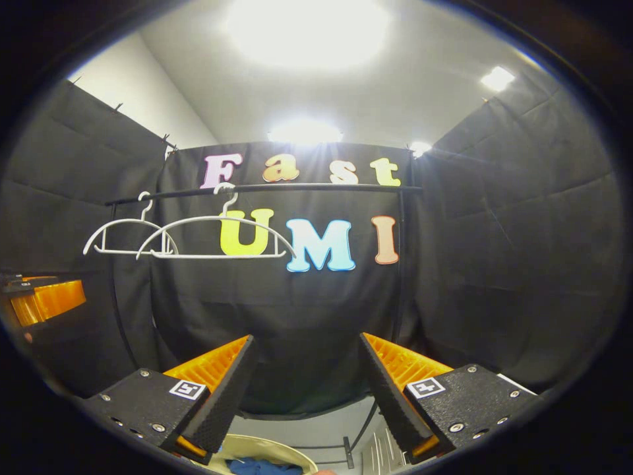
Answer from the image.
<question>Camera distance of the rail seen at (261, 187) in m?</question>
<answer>0.45</answer>
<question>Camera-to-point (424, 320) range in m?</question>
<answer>0.90</answer>
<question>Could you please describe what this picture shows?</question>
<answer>A fisheye view from a gripper with black and orange fingers shows two white hangers on a dark rail, with colourful letters spelling "Fast UMI" on a black curtain behind and a pale container holding blue fabric below.</answer>
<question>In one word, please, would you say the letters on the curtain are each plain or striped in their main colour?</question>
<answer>Plain</answer>
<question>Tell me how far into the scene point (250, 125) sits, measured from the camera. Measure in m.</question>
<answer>2.55</answer>
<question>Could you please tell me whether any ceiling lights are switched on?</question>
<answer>Yes, they are on.</answer>
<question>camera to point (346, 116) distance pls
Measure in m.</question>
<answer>2.46</answer>
